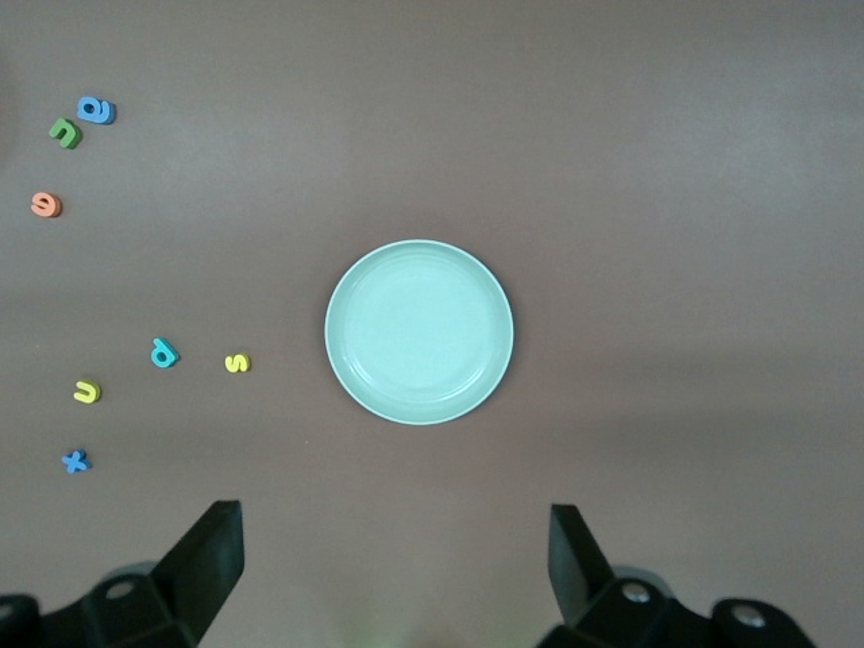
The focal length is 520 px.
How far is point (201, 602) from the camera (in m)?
0.12
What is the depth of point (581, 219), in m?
0.55
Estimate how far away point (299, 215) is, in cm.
55.7
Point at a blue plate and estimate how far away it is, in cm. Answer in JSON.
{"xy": [419, 327], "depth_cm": 56.7}
